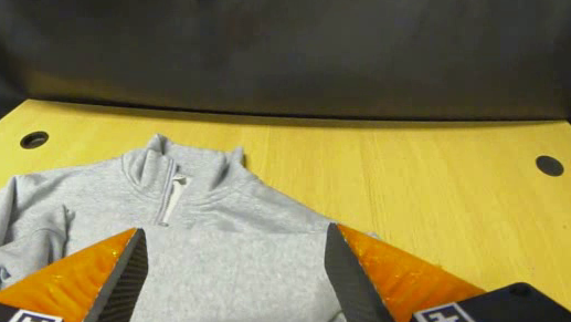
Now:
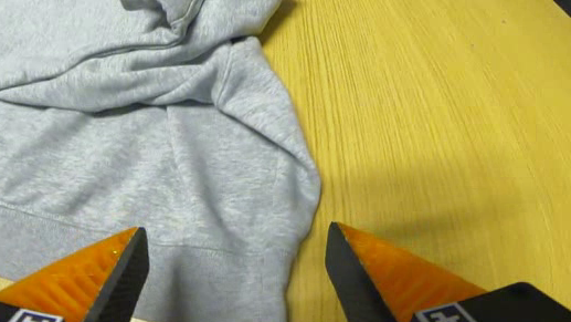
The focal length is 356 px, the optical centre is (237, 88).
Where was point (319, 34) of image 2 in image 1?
hidden
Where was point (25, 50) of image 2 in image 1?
hidden
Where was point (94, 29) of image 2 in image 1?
[176, 300]
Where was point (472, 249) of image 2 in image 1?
out of view
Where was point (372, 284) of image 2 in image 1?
on the gripper
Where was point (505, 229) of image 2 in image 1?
out of view
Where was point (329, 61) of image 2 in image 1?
out of view
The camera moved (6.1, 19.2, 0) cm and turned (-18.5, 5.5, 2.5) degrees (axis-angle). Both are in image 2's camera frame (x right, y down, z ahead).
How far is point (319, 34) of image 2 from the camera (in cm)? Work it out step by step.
In image 1: hidden, so can't triangulate
Depth by eye: about 35.2 cm
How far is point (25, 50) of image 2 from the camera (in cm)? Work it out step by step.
In image 1: hidden, so can't triangulate
Depth by eye: about 30.1 cm
